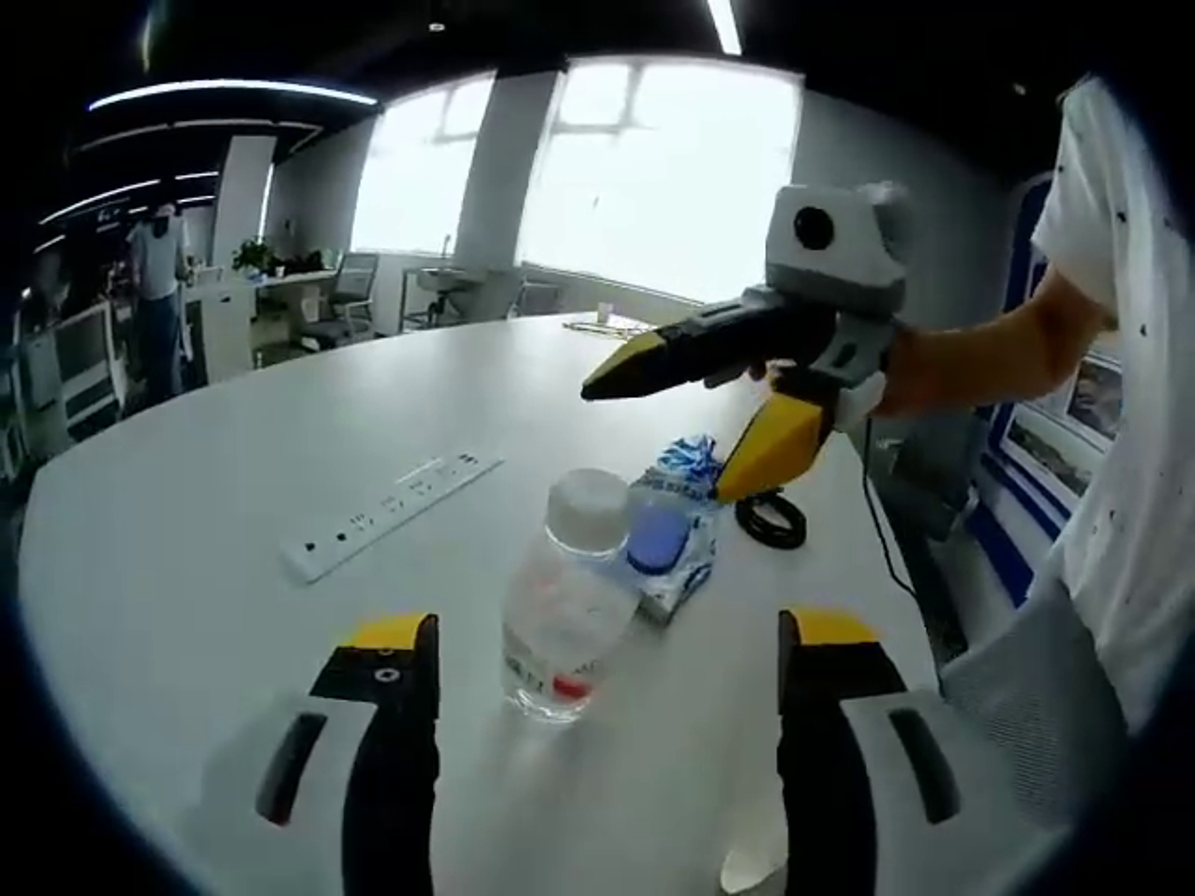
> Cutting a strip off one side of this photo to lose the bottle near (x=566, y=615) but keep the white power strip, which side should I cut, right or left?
right
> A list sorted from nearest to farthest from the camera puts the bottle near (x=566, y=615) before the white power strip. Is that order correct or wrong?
correct
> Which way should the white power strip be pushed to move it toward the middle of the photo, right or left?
right
